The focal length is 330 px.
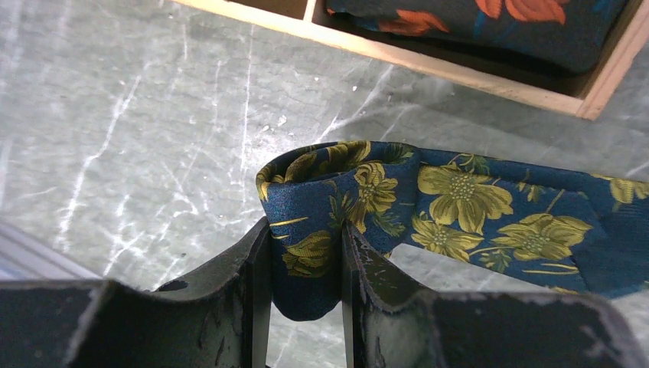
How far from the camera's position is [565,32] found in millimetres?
94

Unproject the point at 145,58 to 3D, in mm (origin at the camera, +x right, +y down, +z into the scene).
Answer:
(-120, -86, 221)

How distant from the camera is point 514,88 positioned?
120 millimetres

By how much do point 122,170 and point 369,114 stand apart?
204mm

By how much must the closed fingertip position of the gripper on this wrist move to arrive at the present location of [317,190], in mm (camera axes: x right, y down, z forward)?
(4, -16, -29)

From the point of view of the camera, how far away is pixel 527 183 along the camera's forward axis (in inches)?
6.55

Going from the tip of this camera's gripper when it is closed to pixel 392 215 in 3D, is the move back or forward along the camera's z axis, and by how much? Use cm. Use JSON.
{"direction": "forward", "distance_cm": 1.8}

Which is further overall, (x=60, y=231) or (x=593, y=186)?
(x=60, y=231)

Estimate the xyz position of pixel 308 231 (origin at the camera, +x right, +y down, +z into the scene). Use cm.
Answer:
(-0.5, 1.7, 12.3)

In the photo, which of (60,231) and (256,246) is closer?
(256,246)

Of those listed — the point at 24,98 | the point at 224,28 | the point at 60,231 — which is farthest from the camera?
the point at 60,231

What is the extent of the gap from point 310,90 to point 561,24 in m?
0.127

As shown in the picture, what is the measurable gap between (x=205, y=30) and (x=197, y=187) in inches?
4.25

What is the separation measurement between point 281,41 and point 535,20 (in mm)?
134

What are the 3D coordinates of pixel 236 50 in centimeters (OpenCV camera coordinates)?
(-5.3, -8.2, 20.0)

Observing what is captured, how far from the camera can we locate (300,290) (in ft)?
0.425

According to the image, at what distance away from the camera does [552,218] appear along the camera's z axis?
0.532ft

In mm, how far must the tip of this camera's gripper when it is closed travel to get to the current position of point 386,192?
39

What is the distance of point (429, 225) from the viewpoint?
0.614ft

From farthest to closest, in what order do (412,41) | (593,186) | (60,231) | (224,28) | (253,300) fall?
(60,231), (224,28), (593,186), (412,41), (253,300)

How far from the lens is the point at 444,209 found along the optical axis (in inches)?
7.11

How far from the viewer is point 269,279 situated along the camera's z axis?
13.1 cm

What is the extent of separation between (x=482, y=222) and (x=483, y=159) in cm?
3.3

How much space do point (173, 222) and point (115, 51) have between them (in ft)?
0.427

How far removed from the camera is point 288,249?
12.5 cm

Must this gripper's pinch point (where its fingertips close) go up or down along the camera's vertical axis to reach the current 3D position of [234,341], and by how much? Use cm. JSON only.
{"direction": "down", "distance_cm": 2.1}

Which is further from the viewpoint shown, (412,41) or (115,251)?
(115,251)
